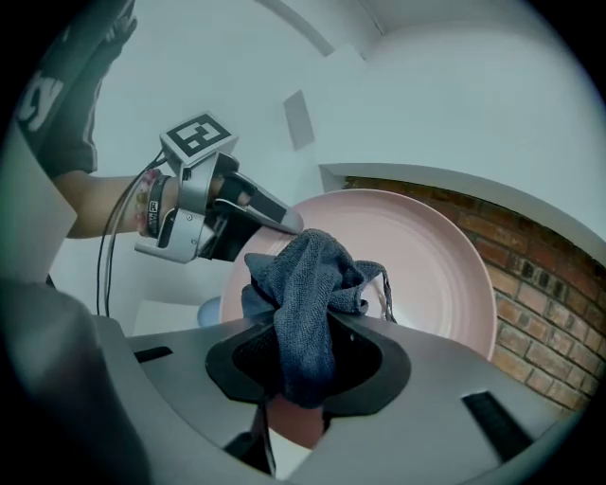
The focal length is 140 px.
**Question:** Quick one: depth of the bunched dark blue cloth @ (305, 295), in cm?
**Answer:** Maybe 8.8 centimetres.

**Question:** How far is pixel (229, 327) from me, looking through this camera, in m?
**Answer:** About 0.068 metres.

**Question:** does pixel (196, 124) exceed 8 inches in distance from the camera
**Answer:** nope

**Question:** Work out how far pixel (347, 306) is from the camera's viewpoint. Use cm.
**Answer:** It's roughly 9.0 centimetres from the lens.

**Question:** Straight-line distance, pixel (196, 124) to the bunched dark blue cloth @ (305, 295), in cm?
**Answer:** Roughly 19.1 centimetres in a straight line.

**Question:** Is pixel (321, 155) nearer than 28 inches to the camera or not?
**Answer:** yep

